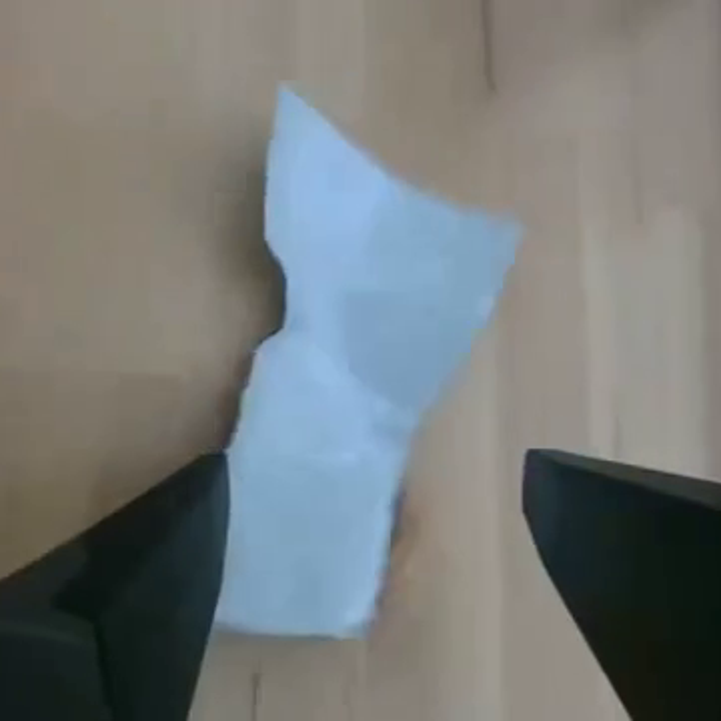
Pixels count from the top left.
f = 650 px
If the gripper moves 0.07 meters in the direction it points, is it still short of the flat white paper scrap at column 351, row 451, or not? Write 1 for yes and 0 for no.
0
